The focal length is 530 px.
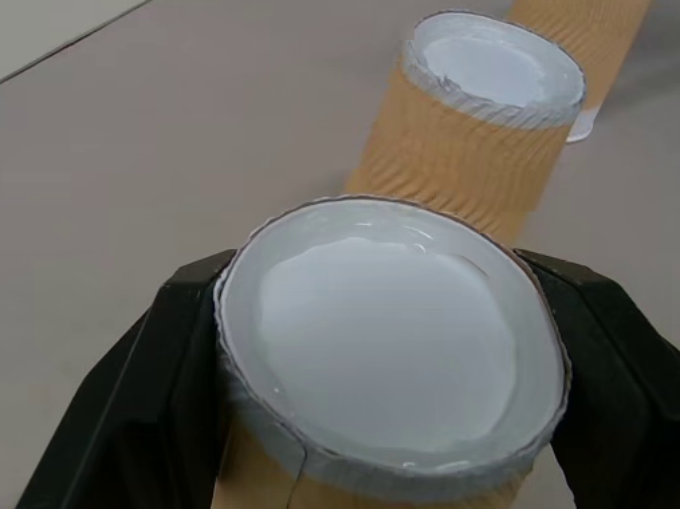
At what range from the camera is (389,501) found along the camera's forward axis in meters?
0.064

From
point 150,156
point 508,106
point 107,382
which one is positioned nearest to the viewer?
point 107,382

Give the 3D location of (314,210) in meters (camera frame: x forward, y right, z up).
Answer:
(0.086, -0.004, 0.007)

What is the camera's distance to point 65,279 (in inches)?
6.79

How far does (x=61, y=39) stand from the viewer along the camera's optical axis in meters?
0.259

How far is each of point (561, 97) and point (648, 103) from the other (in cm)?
21.2

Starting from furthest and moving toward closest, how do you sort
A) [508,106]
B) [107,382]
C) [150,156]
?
[150,156]
[508,106]
[107,382]

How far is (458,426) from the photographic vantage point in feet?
0.222

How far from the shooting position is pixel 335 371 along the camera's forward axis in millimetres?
70

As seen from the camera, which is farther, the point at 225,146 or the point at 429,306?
the point at 225,146

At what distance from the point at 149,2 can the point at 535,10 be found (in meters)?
0.211

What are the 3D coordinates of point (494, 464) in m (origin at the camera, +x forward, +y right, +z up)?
(0.063, 0.018, -0.025)

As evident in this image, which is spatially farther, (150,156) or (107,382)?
(150,156)

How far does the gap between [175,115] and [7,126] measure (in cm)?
6.8

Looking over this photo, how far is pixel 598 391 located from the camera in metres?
0.069

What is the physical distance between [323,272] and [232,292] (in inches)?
0.60

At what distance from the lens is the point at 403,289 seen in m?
0.082

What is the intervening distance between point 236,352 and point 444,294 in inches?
1.30

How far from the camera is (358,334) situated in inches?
2.96

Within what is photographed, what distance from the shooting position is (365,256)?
0.085 metres

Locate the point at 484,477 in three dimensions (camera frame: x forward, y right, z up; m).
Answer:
(0.063, 0.017, -0.026)
